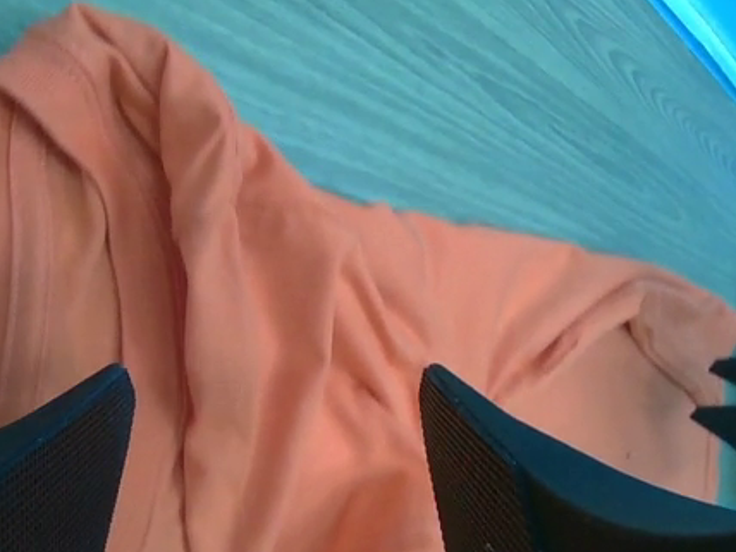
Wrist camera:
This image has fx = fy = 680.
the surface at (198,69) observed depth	19.5 centimeters
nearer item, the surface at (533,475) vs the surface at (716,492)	the surface at (533,475)
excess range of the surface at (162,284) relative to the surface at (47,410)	10.4 centimeters
